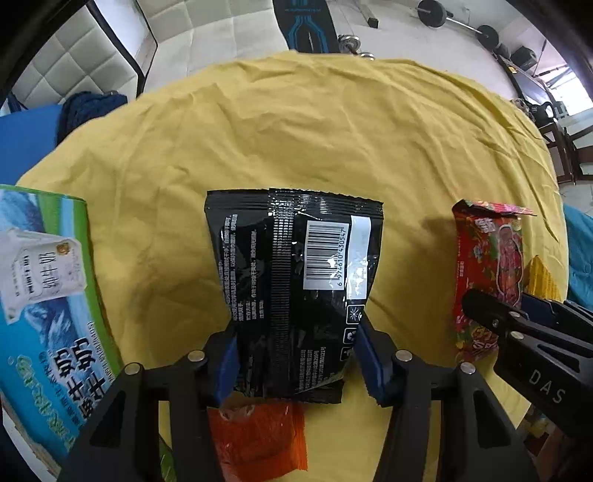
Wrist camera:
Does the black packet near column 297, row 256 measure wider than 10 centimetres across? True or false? False
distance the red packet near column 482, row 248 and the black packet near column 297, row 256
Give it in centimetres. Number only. 11.1
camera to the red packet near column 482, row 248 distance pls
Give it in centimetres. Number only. 10.2
